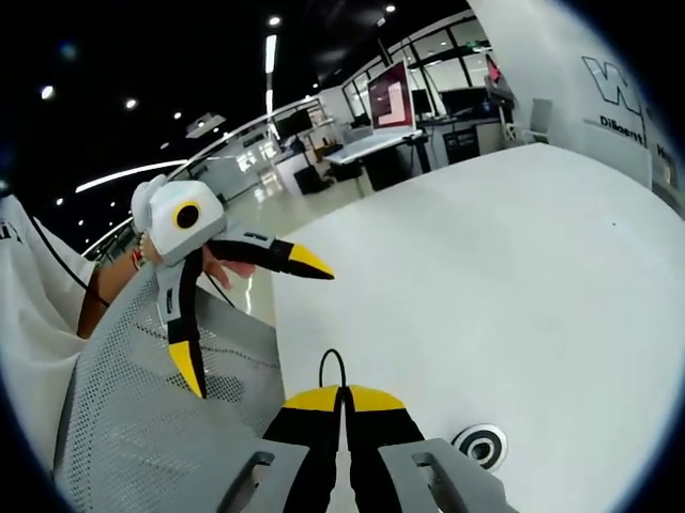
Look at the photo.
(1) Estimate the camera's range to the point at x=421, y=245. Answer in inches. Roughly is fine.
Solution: 13 inches, roughly.
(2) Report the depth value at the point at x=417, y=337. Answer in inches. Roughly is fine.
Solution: Depth: 8 inches.
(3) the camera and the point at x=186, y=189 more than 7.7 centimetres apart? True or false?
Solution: true
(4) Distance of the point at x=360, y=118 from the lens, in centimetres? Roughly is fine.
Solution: I'd estimate 421 centimetres.
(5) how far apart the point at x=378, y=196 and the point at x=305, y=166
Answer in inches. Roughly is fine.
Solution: About 126 inches.
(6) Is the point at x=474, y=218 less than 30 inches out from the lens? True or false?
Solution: true
